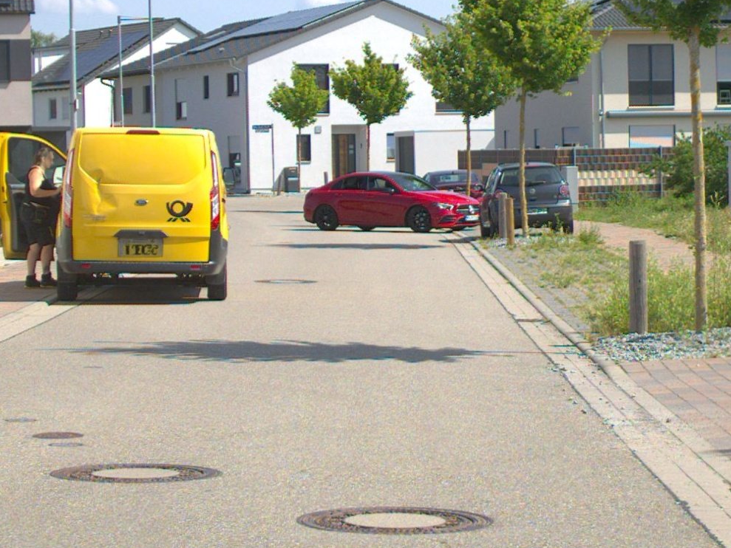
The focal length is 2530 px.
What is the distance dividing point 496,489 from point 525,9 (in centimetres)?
3370

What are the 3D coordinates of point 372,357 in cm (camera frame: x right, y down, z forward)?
(6, 67, 2070)

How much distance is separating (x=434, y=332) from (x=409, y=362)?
13.1 ft

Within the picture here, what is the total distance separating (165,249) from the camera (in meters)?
28.4

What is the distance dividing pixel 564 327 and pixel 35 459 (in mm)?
11829

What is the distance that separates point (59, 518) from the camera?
11.1m

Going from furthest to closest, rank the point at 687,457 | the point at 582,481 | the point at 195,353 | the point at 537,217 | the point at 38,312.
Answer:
the point at 537,217 > the point at 38,312 > the point at 195,353 > the point at 687,457 > the point at 582,481

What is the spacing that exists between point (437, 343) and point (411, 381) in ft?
13.5

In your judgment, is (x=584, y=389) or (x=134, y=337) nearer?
(x=584, y=389)

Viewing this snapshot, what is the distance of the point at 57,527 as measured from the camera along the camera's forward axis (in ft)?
35.7

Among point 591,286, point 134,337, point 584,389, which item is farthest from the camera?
point 591,286

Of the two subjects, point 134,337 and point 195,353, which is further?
point 134,337

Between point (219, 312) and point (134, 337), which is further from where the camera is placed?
point (219, 312)

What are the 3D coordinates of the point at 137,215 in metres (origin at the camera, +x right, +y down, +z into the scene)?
(-2.57, -0.65, 28.48)

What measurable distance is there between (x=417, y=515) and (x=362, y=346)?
1080cm

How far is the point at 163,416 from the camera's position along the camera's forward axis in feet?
52.1

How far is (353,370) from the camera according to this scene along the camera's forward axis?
19577 millimetres

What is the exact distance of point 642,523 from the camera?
1104 cm

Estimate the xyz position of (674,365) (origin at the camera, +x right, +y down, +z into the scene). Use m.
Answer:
(2.36, 0.70, 19.36)

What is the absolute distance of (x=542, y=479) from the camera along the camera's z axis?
12869 millimetres

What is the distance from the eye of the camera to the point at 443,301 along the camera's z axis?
29.1 meters

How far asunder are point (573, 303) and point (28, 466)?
52.3 ft

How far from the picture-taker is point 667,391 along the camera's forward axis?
17.7m
